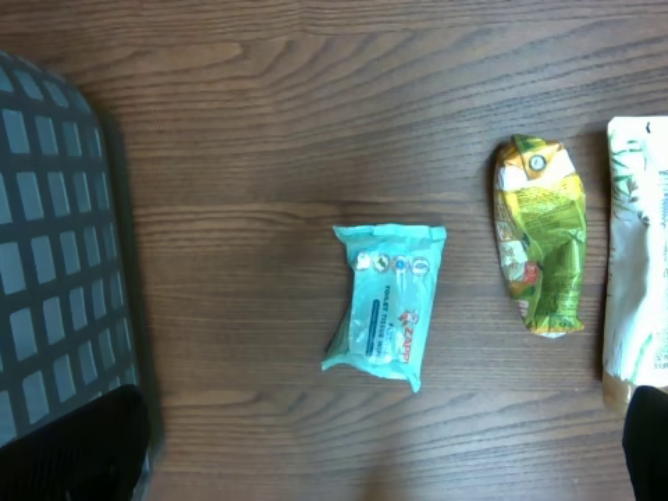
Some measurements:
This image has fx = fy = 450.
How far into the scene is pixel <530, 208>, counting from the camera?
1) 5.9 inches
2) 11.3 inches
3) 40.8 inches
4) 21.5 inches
2
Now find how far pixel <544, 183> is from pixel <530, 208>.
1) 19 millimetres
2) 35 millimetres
1
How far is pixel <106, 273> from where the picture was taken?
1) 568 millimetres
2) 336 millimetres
2
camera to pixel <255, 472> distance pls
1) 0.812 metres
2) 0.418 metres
2
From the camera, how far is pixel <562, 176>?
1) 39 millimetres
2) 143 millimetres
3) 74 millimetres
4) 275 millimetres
4
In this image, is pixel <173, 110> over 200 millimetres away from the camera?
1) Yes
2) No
1
